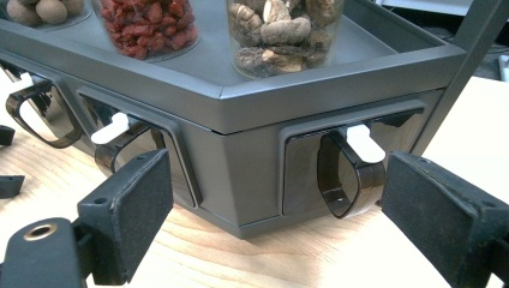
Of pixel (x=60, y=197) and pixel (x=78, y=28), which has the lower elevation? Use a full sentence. The one that's lower is pixel (x=60, y=197).
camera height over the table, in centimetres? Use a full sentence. The lens's height over the table is 21.7 cm.
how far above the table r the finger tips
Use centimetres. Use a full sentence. To bring its tips level with the table, the hand must descend 12.9 cm.
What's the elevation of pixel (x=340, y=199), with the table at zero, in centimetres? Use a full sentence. Pixel (x=340, y=199) is 6.0 cm above the table.
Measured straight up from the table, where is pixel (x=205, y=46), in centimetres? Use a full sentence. Relative to the table, the height of pixel (x=205, y=46) is 12.9 cm.
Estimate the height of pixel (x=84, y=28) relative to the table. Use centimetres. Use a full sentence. Pixel (x=84, y=28) is 12.9 cm above the table.
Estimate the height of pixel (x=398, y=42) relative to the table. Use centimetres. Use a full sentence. Pixel (x=398, y=42) is 13.4 cm above the table.
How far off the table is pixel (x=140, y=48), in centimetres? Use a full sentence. Relative to the table, the height of pixel (x=140, y=48) is 14.0 cm.
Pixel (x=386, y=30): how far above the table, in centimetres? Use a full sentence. Relative to the table, the height of pixel (x=386, y=30) is 13.6 cm.
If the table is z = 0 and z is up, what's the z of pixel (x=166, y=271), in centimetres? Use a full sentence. Measured up from the table, pixel (x=166, y=271) is at 0.0 cm.
